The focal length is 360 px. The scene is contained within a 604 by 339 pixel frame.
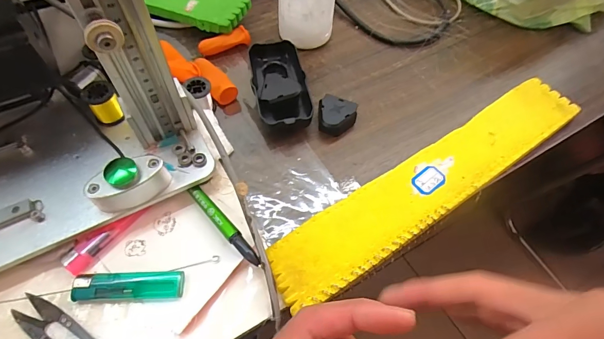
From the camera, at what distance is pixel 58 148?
0.313 m

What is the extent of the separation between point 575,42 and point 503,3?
9.8 cm

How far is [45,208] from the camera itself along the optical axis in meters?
0.285

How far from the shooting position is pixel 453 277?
197 millimetres

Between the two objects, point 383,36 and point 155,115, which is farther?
point 383,36

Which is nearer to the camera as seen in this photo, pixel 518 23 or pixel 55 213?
pixel 55 213

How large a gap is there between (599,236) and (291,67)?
1.032m

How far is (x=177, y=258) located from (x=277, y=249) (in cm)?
8.2

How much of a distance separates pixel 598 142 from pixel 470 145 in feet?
2.230

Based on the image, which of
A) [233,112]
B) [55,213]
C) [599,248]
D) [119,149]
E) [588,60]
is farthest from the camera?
[599,248]

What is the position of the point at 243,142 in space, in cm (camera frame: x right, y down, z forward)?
(-5.7, -2.6, 35.0)

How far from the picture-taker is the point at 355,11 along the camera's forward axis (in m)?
0.446

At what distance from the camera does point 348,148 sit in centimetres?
35.2

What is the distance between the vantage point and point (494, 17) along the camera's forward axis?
0.452m

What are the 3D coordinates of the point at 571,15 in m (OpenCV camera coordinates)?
(0.321, -0.183, 0.429)

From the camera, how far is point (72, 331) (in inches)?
10.13

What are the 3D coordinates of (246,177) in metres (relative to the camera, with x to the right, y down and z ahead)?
(-0.050, 0.008, 0.326)

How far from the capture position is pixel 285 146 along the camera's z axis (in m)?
0.351

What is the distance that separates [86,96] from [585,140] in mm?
975

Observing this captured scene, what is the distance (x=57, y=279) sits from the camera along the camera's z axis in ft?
0.912

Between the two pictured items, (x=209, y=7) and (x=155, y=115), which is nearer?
(x=155, y=115)

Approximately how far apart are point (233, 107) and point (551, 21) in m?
0.392

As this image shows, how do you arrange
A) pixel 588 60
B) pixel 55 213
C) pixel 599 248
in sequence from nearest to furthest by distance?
pixel 55 213 < pixel 588 60 < pixel 599 248
